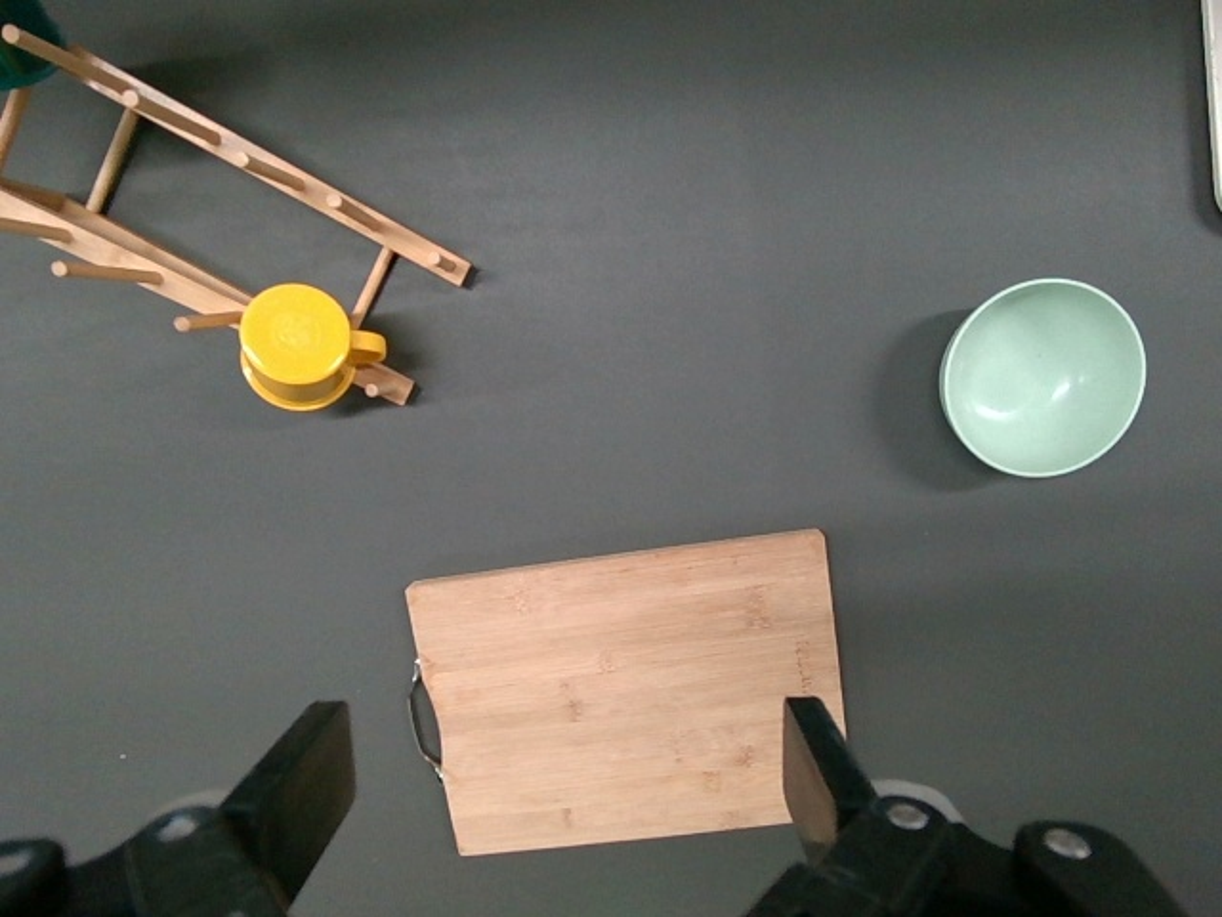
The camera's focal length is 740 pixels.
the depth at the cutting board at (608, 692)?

Approx. 59.3 centimeters.

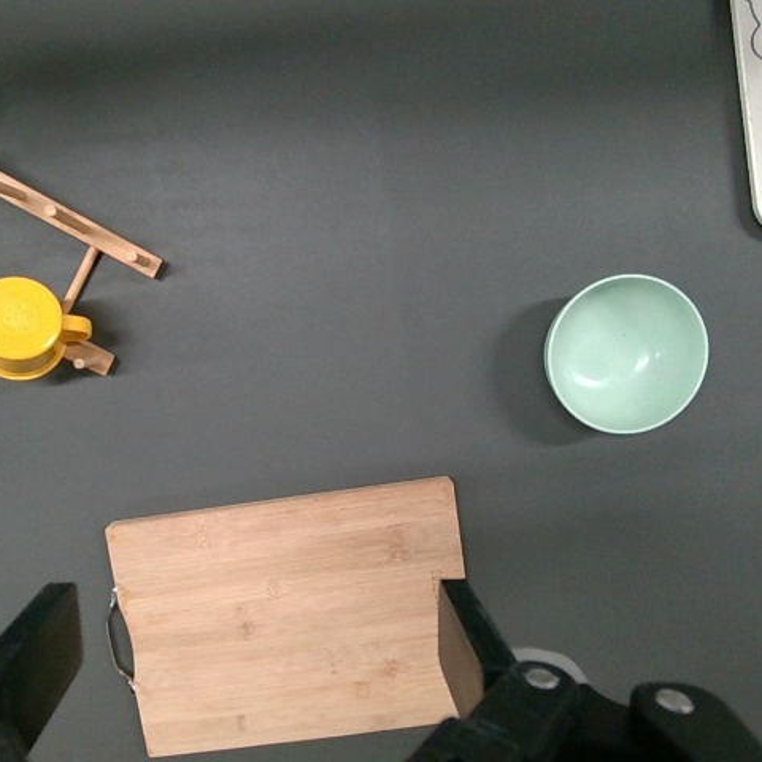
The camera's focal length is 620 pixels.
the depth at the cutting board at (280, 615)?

Approx. 58.8 centimeters.

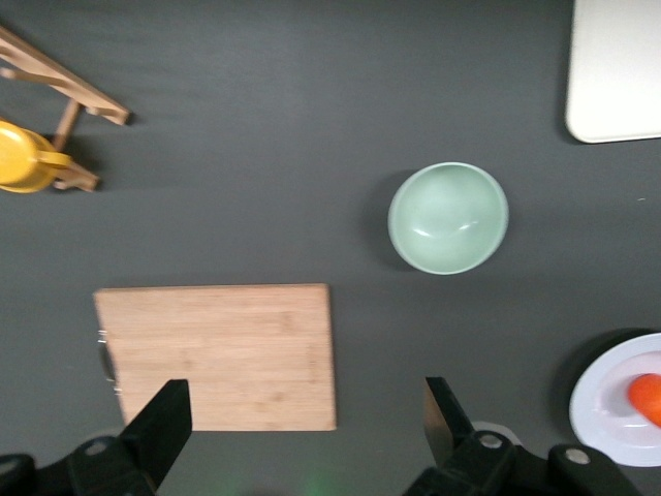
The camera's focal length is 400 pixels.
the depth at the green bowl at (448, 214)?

Approx. 51.3 centimeters.

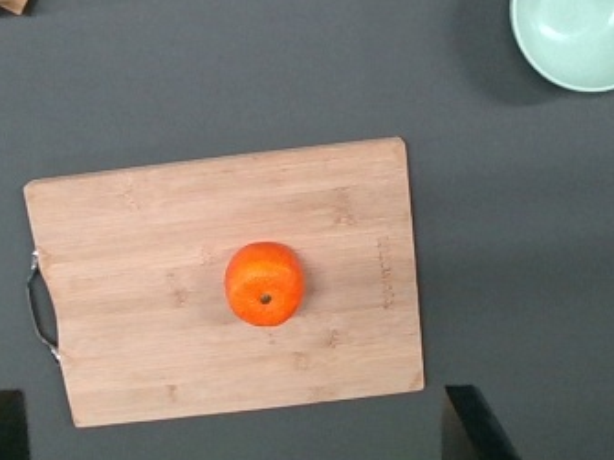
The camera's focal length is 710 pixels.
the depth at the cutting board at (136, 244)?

Approx. 62.7 centimeters.

